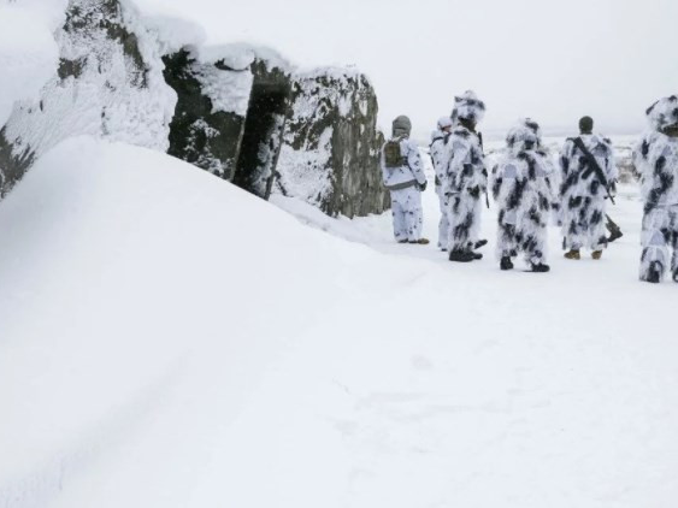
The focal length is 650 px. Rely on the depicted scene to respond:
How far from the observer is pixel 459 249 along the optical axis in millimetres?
7750

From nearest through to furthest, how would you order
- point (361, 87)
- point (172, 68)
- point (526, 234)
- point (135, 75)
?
1. point (135, 75)
2. point (172, 68)
3. point (526, 234)
4. point (361, 87)

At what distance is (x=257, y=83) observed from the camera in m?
6.53

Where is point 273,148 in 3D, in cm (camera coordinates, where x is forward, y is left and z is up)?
(724, 73, 118)

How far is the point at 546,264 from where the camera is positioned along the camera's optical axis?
6.97m

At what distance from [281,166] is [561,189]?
12.4ft

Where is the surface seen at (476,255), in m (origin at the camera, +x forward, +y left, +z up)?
(7.97, -1.70, -0.02)

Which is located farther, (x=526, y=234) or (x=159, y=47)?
(x=526, y=234)

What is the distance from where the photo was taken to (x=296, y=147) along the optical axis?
907cm

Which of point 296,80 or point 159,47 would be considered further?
point 296,80

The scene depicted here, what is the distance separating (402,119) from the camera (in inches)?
375

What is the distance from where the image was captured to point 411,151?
9.55 m

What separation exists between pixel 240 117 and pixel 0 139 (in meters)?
3.04

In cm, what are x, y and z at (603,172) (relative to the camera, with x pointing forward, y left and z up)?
(813, -337, 103)

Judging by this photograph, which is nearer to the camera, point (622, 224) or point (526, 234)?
point (526, 234)

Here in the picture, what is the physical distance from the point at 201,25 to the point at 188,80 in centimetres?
50

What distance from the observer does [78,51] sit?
3789mm

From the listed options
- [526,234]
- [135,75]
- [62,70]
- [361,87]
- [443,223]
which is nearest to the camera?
[62,70]

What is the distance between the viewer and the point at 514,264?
7845mm

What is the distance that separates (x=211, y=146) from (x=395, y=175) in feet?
14.1

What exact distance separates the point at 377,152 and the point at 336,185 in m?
2.85

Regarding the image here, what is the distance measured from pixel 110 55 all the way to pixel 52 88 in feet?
2.78

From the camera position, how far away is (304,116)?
364 inches
